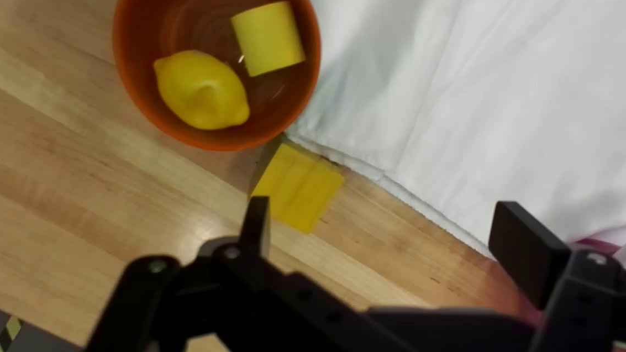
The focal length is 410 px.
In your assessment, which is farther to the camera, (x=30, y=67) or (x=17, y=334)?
(x=17, y=334)

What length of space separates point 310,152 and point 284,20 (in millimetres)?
93

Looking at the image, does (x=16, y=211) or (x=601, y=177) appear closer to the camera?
(x=16, y=211)

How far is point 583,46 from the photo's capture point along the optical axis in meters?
0.315

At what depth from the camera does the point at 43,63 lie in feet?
0.937

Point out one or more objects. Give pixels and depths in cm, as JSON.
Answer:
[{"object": "short yellow cylinder", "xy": [269, 39], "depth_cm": 22.9}, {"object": "plump lemon", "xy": [204, 90], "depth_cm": 23.2}, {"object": "yellow block", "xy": [300, 188], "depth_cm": 27.5}]

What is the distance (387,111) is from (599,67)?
0.183m

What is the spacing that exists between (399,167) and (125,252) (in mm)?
234

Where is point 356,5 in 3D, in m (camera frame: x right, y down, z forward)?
(0.030, -0.118, 0.278)

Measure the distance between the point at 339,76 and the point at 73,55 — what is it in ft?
0.623

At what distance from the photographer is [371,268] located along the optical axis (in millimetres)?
352

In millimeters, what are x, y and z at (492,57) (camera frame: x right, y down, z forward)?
(138, -91, 311)

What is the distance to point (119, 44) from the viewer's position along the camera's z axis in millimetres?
223

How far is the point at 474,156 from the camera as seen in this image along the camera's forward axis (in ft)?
1.085

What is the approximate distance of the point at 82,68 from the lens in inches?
11.35

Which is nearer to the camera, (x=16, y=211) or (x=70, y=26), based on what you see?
(x=70, y=26)

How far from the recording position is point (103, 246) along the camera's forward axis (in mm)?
329

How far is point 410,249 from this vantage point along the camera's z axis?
35.0cm
